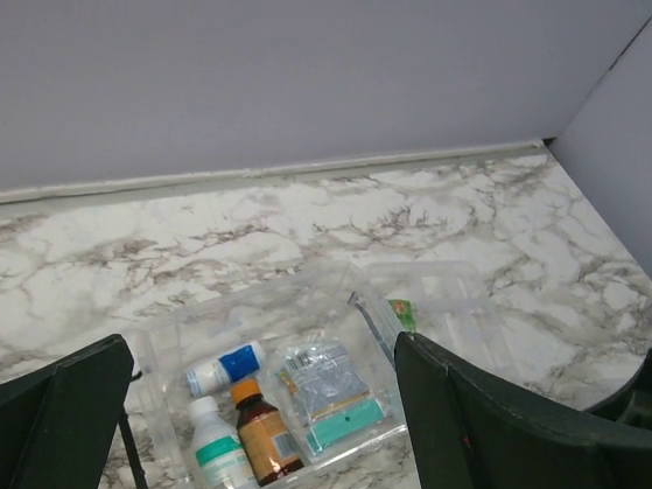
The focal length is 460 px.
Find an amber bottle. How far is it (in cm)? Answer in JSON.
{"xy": [268, 442], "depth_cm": 41.1}
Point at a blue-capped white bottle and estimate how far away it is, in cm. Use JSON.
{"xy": [214, 374], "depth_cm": 45.2}
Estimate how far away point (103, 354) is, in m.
0.13
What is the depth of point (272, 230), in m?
0.60
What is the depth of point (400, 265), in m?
0.60
